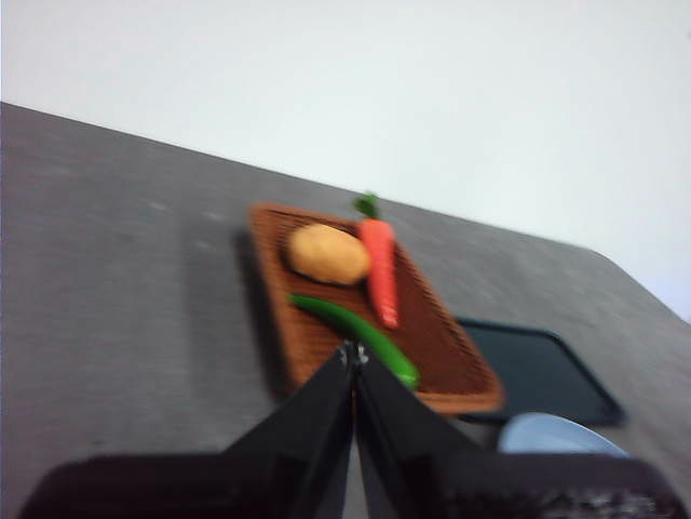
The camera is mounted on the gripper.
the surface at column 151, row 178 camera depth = 614 millimetres.
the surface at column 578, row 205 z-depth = 1085 millimetres.
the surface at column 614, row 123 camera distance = 970 millimetres.
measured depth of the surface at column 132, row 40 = 629 millimetres.
